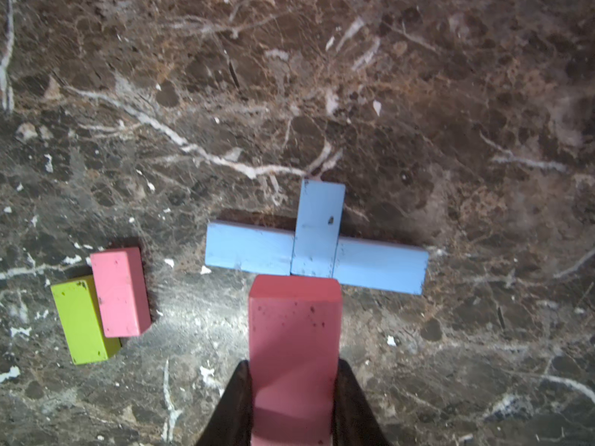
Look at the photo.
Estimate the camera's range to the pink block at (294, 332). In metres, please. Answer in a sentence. From where the picture was taken, the pink block at (294, 332) is about 0.077 m away.
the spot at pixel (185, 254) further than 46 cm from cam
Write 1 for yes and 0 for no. 0
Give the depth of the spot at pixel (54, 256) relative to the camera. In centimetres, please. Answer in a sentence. From the lens, the spot at pixel (54, 256) is about 18.9 cm away.
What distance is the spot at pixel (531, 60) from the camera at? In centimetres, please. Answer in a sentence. The camera is separated from the spot at pixel (531, 60) by 16.5 cm.
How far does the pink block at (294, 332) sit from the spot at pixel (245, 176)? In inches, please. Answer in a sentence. The distance separating the spot at pixel (245, 176) and the pink block at (294, 332) is roughly 4.9 in.
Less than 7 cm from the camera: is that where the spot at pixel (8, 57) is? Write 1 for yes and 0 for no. 0
